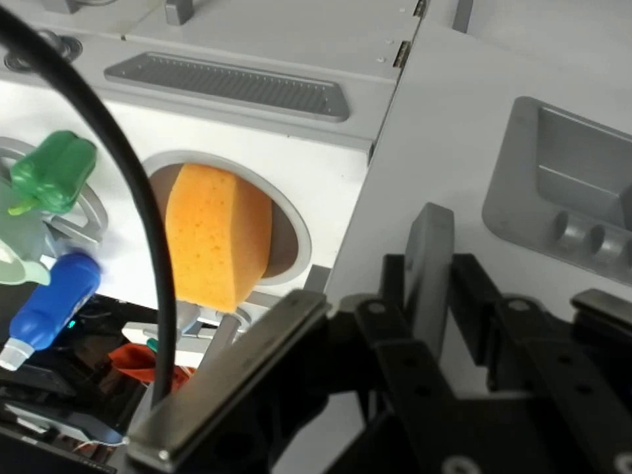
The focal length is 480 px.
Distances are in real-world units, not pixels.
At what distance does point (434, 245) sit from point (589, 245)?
0.093 m

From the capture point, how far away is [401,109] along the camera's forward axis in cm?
25.7

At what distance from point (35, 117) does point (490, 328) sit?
40.3 cm

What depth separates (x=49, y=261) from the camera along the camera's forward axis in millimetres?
539

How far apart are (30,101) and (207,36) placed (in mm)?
147

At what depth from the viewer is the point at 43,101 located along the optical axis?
0.383 metres

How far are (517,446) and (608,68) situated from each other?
16.03 inches

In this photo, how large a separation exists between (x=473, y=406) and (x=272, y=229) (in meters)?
0.334

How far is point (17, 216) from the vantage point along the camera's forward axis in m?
0.419

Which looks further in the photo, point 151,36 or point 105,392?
point 105,392

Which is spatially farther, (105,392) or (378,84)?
(105,392)

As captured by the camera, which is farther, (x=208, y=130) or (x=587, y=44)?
(x=587, y=44)

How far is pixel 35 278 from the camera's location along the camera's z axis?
1.473ft

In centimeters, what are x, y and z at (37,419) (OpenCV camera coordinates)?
(-117.9, 77.8, 213.4)

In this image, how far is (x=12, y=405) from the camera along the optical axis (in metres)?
2.151

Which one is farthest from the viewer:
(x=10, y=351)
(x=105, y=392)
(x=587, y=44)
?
(x=105, y=392)

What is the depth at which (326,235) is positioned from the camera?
394 mm

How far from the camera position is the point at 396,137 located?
0.241 meters

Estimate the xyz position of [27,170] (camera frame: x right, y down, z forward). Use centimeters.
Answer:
(-20.9, -4.9, 36.4)

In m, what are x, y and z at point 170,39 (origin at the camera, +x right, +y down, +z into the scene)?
(-0.123, -0.168, 0.419)

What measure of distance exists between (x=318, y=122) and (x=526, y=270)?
0.198m

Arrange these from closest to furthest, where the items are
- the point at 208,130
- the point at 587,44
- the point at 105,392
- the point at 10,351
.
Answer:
the point at 208,130 → the point at 587,44 → the point at 10,351 → the point at 105,392

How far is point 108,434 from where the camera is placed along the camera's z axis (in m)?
1.896
